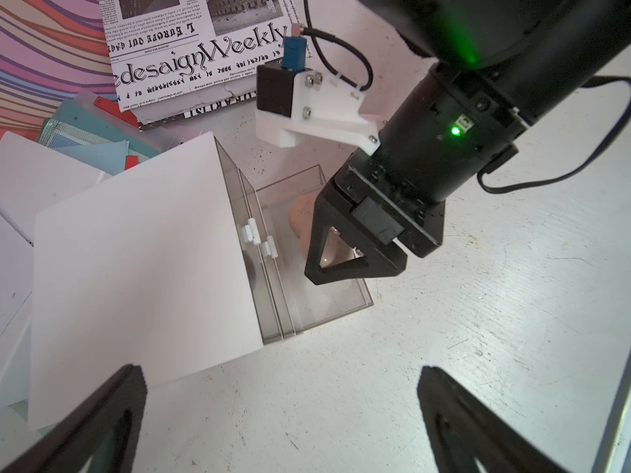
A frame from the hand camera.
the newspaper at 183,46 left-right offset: 14.3 cm left.
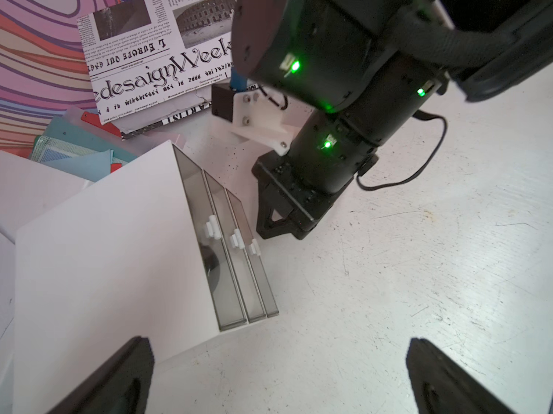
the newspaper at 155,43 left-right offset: 19.7 cm left.
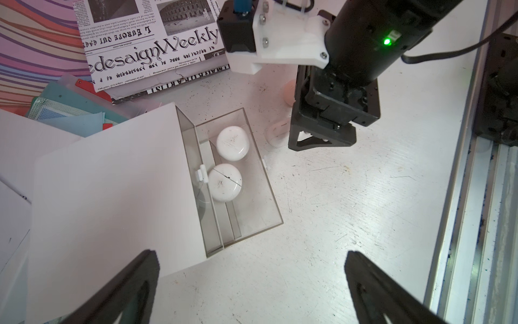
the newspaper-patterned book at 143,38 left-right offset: 21.2 cm left.
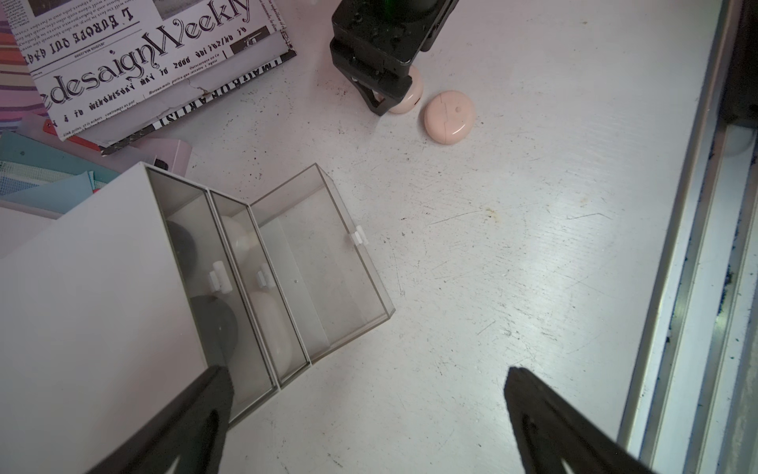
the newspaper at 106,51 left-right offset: 28.4 cm left.
